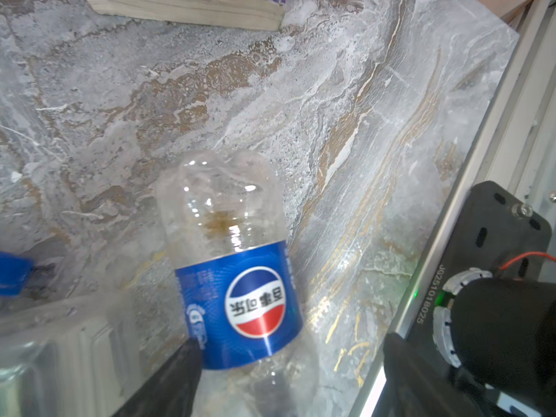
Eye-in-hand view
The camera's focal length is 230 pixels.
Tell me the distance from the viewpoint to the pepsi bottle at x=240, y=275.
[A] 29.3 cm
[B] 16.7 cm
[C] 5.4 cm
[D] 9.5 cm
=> D
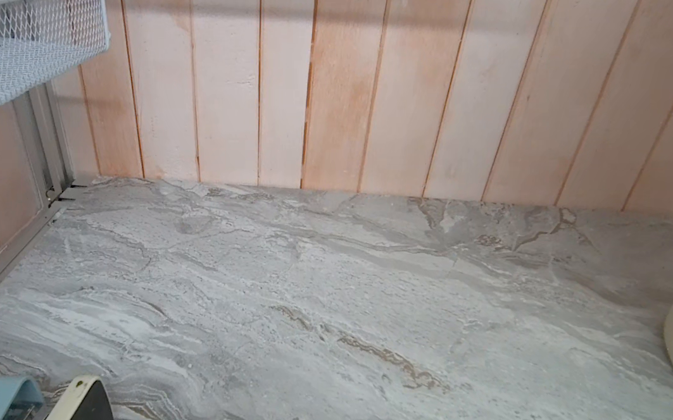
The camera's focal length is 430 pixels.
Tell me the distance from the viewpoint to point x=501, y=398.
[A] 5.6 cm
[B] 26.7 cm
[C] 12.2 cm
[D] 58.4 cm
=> B
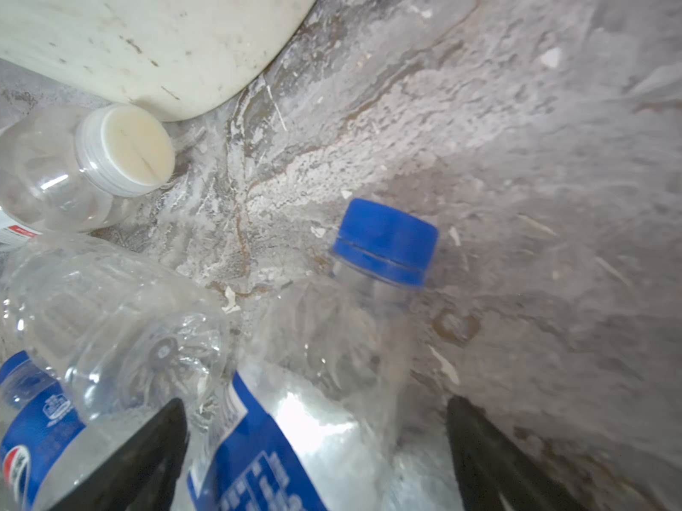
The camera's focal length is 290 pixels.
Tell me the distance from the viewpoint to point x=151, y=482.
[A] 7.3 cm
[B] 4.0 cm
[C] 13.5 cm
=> A
